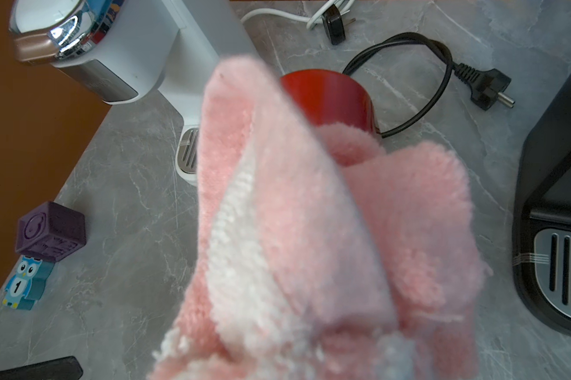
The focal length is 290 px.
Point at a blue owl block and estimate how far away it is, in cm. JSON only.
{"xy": [25, 287], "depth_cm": 42.7}
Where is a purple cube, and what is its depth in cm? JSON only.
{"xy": [51, 228], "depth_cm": 40.9}
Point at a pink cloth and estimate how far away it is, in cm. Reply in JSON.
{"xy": [317, 339], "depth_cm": 5.0}
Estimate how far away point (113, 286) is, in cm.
40.5
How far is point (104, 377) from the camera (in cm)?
36.0
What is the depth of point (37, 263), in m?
0.437
